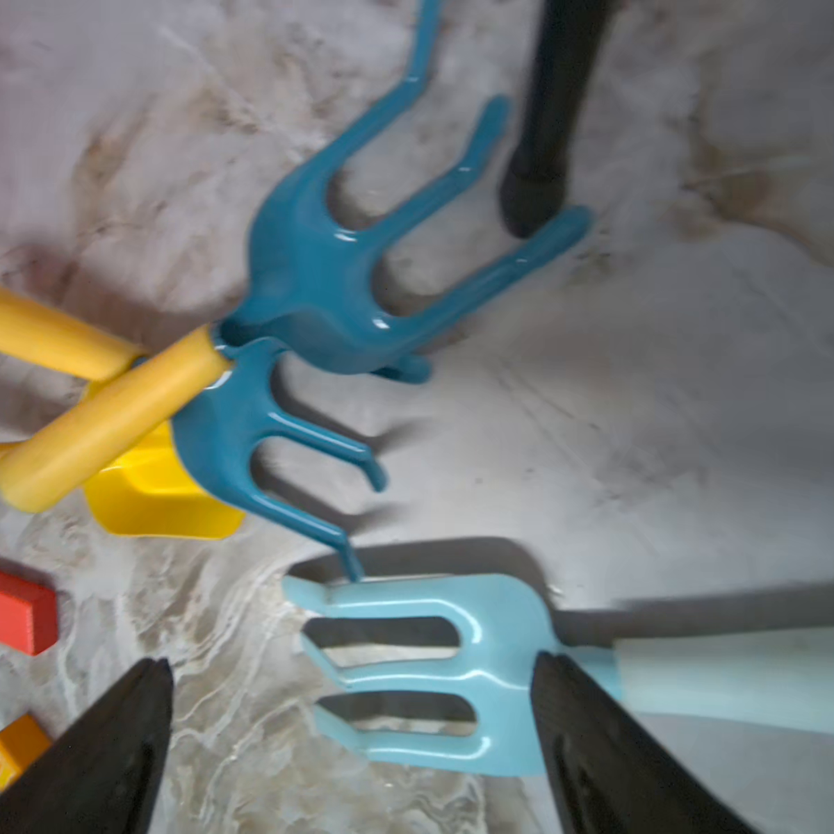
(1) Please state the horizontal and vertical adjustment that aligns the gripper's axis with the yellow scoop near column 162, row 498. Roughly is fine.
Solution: Move the gripper 9 cm left and 4 cm down.
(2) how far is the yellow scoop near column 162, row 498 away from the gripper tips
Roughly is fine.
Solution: Roughly 14 cm.
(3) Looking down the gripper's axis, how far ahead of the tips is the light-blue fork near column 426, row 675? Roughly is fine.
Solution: That'd be 4 cm.
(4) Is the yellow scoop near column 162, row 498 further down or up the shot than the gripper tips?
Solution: The yellow scoop near column 162, row 498 is further up in the shot.
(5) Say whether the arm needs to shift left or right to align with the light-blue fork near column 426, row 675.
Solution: Right, judging by the image.
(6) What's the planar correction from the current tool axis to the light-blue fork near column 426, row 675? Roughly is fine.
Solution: Move 2 cm right and 6 cm down.
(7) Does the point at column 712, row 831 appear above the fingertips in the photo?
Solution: No.
